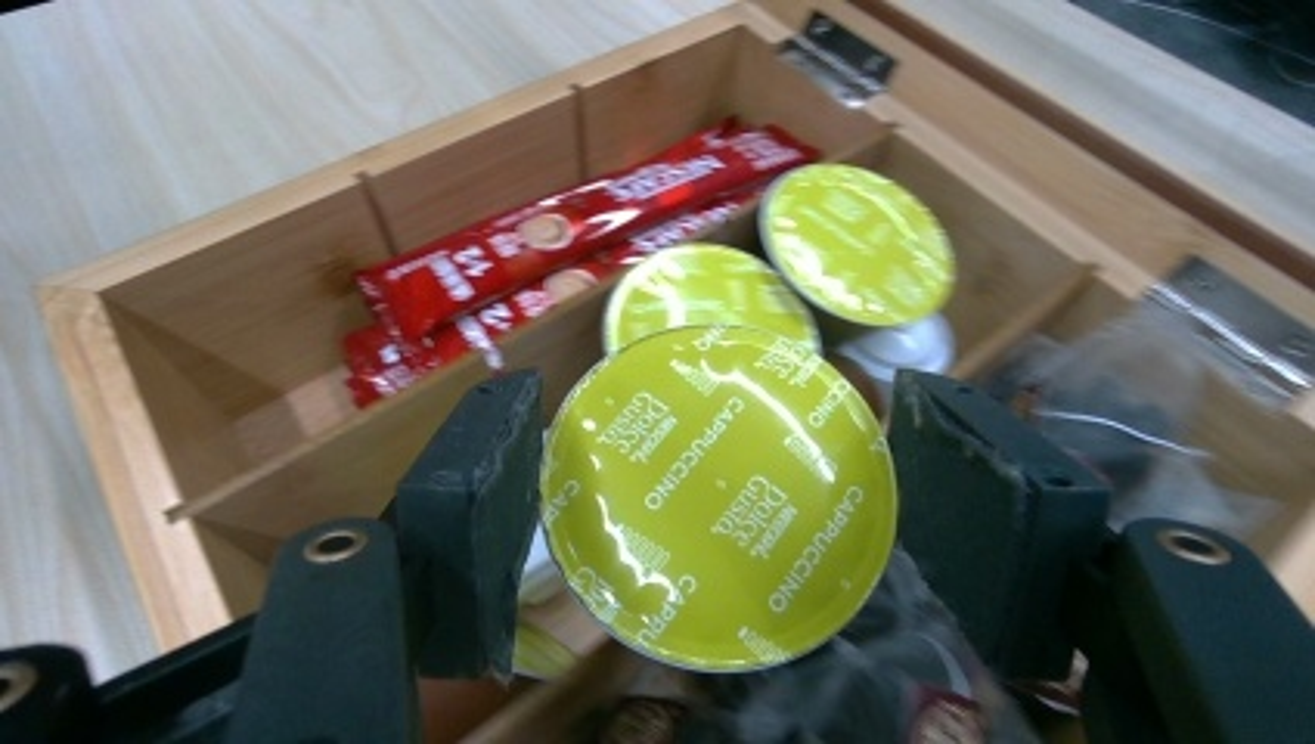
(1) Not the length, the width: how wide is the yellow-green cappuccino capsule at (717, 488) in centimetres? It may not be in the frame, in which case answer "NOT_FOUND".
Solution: Roughly 4.9 centimetres
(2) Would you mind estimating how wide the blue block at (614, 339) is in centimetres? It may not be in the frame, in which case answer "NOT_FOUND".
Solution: NOT_FOUND
